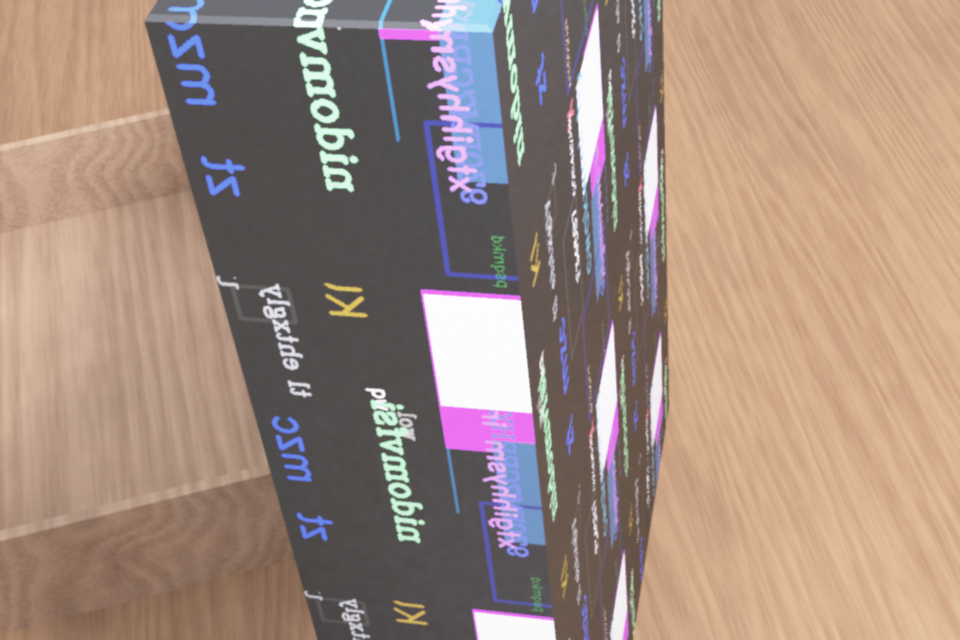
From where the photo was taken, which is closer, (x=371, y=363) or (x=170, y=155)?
(x=371, y=363)

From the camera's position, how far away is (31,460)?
55.8cm

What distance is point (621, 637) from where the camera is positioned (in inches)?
17.63

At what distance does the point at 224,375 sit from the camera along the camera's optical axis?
0.580 meters

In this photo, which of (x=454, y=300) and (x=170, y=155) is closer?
(x=454, y=300)

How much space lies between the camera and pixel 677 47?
2.339 ft

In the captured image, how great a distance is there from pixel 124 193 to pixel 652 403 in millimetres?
274

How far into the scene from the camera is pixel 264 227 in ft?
0.844

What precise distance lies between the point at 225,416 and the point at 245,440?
0.050ft

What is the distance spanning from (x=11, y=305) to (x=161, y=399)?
0.090 metres

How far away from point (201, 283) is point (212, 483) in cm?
14.9

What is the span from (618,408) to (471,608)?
0.319 feet

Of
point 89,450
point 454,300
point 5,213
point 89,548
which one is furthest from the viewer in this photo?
point 5,213

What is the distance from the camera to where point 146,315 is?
609mm

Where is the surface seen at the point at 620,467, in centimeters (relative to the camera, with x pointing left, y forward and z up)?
(-3.7, 41.6, -3.9)

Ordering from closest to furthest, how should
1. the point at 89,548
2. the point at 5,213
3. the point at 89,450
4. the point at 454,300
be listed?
the point at 454,300 → the point at 89,548 → the point at 89,450 → the point at 5,213

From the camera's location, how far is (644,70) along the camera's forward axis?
407mm

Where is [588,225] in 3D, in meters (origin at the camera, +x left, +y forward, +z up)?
(-0.023, 0.327, 0.020)

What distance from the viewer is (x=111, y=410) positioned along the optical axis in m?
0.573

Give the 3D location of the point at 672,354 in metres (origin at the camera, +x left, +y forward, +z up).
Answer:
(-0.070, 0.571, -0.013)

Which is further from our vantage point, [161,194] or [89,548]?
[161,194]

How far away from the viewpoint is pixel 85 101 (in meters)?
0.726

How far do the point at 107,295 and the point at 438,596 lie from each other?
0.337 m
